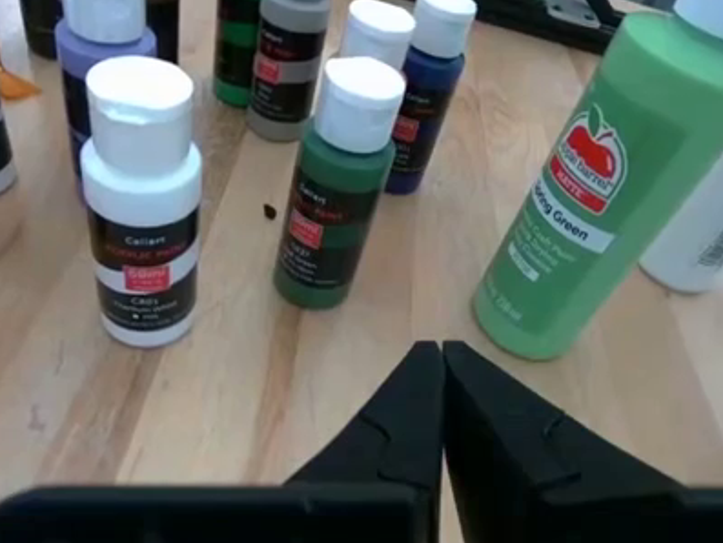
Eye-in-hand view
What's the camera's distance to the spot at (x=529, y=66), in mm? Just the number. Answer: 466
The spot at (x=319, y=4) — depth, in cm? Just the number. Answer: 27.3
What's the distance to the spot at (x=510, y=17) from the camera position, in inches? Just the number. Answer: 19.8
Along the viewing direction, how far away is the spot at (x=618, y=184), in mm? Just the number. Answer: 189
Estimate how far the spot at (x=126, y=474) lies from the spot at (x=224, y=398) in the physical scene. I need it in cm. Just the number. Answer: 4.0
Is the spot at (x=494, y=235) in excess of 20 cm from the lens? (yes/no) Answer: yes
